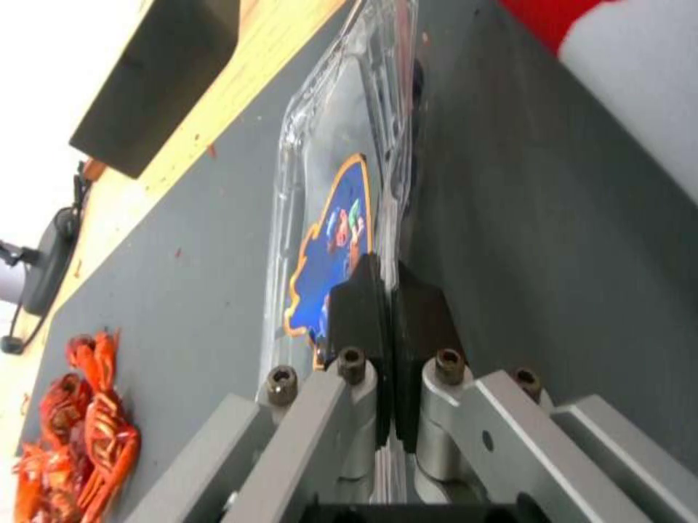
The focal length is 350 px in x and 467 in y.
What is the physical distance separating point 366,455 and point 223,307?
0.653 feet

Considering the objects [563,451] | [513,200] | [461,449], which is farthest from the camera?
[513,200]

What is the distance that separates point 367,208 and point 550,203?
0.236 ft

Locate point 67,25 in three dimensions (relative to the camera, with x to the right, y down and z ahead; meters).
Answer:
(-0.397, -0.250, 0.489)

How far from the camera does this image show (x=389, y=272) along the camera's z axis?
127 millimetres

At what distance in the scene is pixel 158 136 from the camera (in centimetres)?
45.0

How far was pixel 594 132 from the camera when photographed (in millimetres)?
134

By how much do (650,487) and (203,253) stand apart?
31.0cm

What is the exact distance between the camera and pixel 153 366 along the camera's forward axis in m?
0.313

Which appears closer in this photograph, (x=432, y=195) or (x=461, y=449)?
(x=461, y=449)

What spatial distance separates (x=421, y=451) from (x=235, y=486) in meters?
0.051

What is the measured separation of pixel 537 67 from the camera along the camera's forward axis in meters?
0.156

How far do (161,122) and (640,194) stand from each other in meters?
0.476

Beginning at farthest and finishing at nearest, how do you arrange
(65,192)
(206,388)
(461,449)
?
(65,192) → (206,388) → (461,449)

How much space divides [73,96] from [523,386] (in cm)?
71.7

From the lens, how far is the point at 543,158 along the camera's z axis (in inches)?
5.66

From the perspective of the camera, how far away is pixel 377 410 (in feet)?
0.319

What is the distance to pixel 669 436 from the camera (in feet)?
0.330

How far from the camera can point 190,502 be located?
0.205ft

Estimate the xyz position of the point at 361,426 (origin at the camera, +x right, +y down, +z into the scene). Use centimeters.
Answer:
(0.3, 3.1, 9.0)

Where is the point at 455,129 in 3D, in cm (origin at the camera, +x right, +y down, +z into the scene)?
(5.2, -5.0, 17.5)

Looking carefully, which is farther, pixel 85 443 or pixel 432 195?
pixel 85 443

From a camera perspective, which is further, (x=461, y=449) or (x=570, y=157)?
(x=570, y=157)
